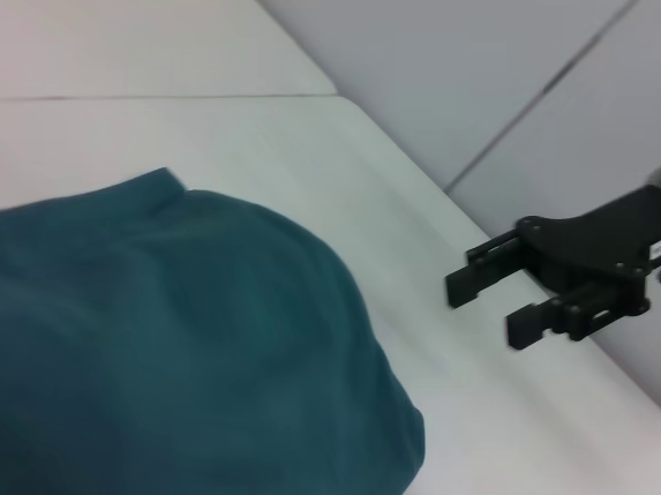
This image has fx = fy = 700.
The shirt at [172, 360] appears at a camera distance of 37.4 centimetres.
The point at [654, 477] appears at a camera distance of 65.6 centimetres.
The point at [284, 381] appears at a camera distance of 41.6 centimetres.
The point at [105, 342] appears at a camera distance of 35.3 centimetres.
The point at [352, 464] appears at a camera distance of 40.6 centimetres.
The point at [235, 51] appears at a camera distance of 73.9 centimetres.
